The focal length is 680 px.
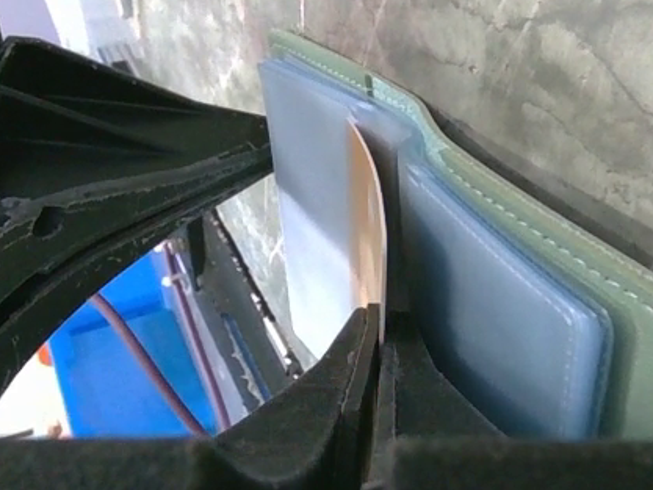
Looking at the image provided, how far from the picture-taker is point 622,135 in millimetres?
88

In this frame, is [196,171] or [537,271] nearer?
[537,271]

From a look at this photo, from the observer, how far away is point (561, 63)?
0.314ft

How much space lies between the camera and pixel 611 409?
91 millimetres

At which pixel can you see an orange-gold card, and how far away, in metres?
[365, 219], 0.157 metres

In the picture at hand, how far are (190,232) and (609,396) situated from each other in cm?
34.1

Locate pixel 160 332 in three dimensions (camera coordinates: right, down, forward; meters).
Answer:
(-0.157, 0.084, 0.677)

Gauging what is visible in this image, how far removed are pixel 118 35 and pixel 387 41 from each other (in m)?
0.356

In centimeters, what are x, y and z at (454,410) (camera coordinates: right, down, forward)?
(1.7, 2.2, 8.8)

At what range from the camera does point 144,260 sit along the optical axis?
716mm

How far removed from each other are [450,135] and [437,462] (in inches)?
4.10

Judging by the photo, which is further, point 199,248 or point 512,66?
point 199,248

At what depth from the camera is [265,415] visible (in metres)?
0.089

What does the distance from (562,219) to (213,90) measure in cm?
23.1

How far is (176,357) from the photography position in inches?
26.16

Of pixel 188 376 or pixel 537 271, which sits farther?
pixel 188 376

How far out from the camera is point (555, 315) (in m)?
0.092

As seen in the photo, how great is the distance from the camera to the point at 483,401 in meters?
0.120
